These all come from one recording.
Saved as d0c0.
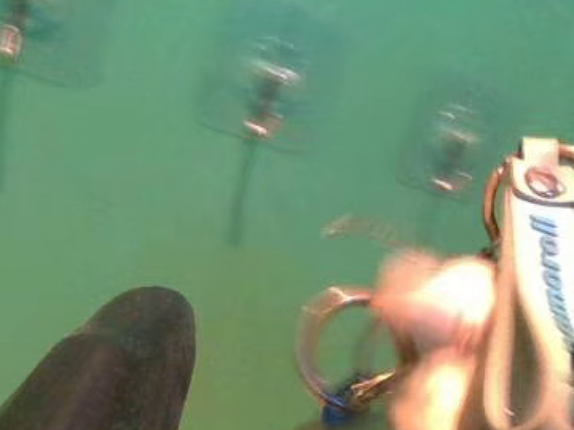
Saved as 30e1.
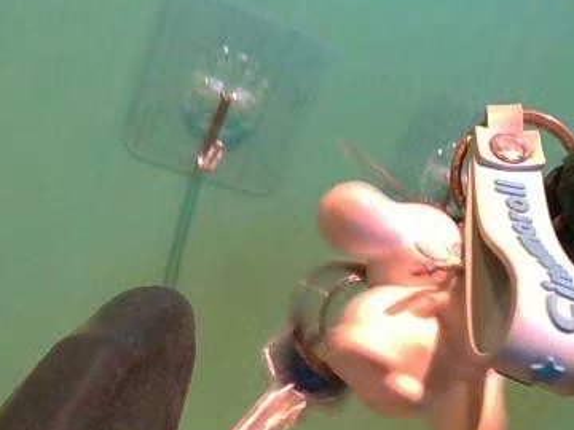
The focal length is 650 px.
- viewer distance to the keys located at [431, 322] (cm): 10.9
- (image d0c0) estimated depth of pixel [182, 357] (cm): 8.7
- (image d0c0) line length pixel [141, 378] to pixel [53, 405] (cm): 1.0
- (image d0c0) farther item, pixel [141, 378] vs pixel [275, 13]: pixel [275, 13]
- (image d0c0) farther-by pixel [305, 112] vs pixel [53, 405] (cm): 32.7
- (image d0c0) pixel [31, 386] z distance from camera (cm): 7.1
